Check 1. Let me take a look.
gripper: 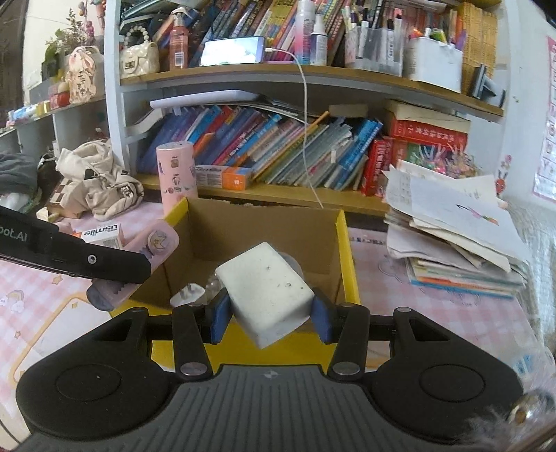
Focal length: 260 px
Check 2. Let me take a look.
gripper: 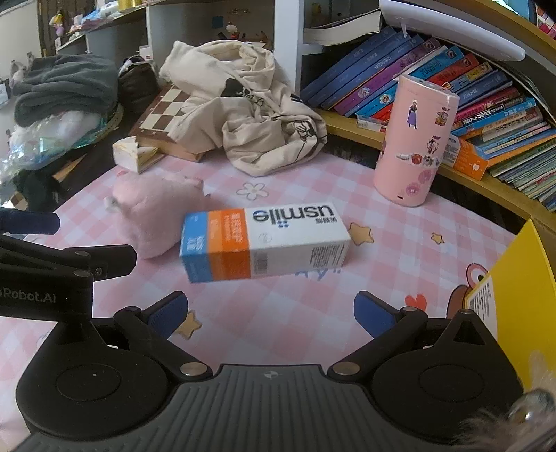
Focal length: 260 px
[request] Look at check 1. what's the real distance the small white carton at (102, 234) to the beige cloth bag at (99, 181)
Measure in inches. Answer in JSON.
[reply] {"estimate_in": 8.9}
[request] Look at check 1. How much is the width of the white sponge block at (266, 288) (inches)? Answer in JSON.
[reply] {"estimate_in": 1.7}
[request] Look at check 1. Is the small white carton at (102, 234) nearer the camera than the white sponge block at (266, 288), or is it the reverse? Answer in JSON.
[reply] {"estimate": "white sponge block"}
